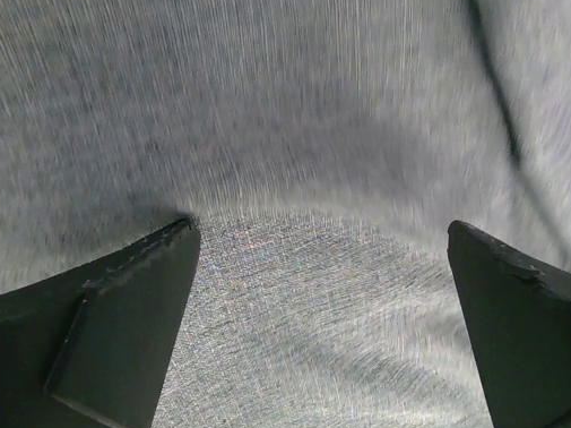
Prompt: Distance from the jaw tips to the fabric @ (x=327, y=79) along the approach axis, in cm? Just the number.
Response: 3.9

